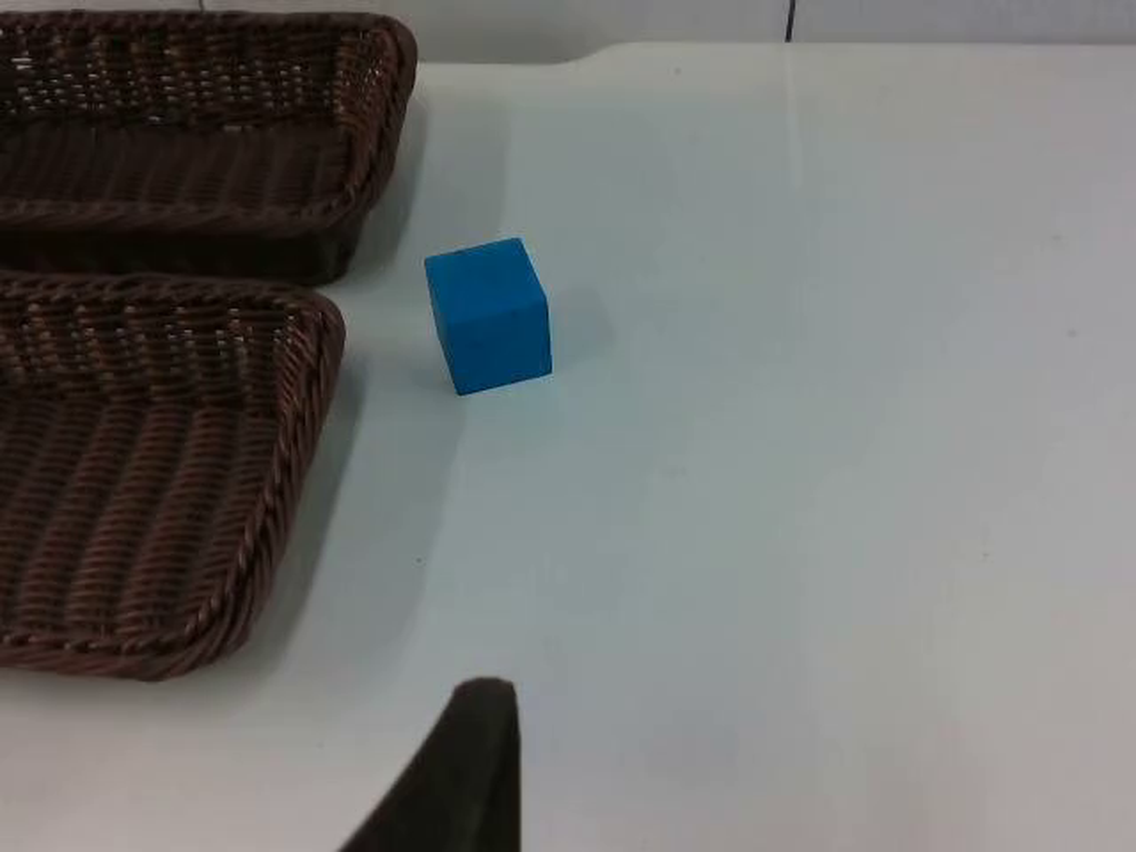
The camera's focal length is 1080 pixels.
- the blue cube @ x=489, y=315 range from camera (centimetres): 49.1
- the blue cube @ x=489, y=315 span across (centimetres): 5.2
